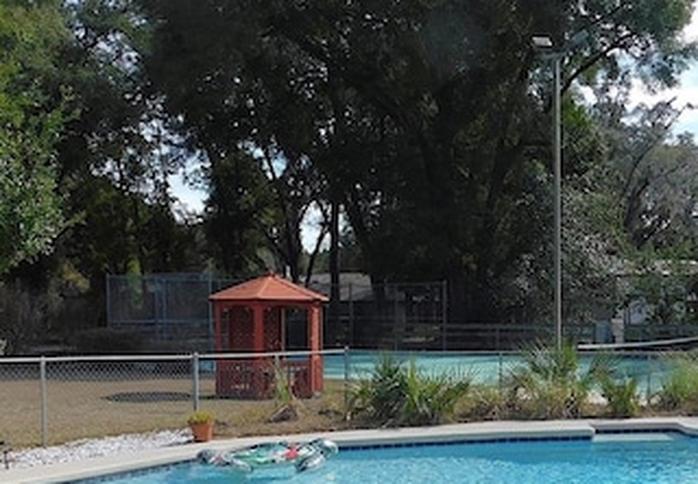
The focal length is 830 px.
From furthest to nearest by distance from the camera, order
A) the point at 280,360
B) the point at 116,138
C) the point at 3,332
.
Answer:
the point at 116,138 > the point at 3,332 > the point at 280,360

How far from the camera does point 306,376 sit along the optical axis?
16758mm

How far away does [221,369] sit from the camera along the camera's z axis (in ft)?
56.0

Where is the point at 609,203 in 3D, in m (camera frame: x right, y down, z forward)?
(9.94, -1.47, 31.02)

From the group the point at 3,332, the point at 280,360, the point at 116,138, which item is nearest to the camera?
the point at 280,360

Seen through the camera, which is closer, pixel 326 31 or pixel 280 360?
pixel 280 360

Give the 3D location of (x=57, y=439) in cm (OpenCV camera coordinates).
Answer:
(-421, 291, 1245)

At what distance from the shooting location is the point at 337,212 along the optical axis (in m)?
37.0

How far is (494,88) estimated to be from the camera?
98.1 ft

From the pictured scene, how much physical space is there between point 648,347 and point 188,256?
93.5ft

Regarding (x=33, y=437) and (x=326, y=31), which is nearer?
(x=33, y=437)

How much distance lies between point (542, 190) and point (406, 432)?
62.9ft

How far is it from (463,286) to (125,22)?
1729 cm

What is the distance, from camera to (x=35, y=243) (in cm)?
1095

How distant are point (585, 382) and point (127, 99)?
2561 centimetres

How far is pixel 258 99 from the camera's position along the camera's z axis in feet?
113

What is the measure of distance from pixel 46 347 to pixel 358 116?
1518 centimetres

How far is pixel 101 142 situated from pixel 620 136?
83.2 ft

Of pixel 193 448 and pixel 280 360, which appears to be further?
pixel 280 360

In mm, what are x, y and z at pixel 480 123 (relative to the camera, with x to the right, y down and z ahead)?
(4896, -4318, 30740)

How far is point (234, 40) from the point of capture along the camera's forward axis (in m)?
28.3

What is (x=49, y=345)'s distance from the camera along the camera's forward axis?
96.5 ft

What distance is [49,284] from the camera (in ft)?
130
